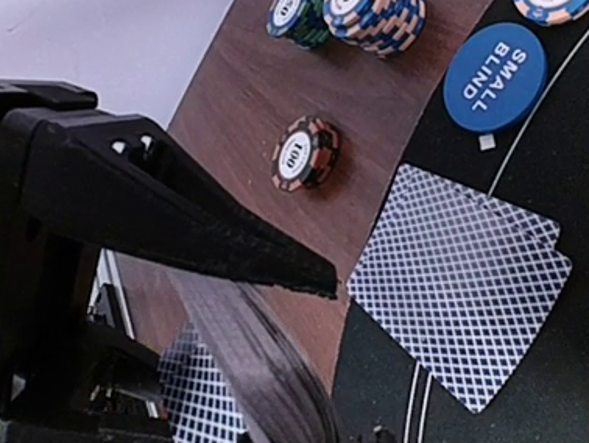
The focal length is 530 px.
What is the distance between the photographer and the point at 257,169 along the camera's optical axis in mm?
333

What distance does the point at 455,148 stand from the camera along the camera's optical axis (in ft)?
0.681

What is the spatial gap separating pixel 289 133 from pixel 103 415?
0.636 feet

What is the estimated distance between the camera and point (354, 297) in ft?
0.742

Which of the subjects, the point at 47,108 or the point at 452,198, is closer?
the point at 47,108

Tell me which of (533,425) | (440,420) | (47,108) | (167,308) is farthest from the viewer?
(167,308)

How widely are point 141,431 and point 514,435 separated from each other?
0.118 m

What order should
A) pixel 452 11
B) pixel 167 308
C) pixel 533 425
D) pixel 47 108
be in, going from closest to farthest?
pixel 47 108, pixel 533 425, pixel 452 11, pixel 167 308

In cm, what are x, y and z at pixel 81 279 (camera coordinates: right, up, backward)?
(-6.9, -2.0, -16.2)

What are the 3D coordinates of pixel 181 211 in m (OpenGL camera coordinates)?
(-0.025, 0.002, -0.114)

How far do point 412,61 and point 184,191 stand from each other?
0.146m

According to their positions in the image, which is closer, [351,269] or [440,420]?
[440,420]

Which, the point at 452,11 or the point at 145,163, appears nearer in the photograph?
the point at 145,163

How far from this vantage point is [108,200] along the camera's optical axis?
10.8cm

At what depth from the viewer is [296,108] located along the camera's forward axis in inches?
12.43

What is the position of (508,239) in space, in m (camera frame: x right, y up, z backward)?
(0.075, -0.007, -0.176)

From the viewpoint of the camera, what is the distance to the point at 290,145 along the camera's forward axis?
0.937 feet

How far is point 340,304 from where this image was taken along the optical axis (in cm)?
24.4

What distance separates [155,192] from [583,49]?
0.517 feet

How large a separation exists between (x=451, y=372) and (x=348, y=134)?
0.450 ft

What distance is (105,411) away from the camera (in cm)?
13.7

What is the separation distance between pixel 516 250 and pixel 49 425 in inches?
6.15

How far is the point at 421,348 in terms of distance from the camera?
0.633 ft
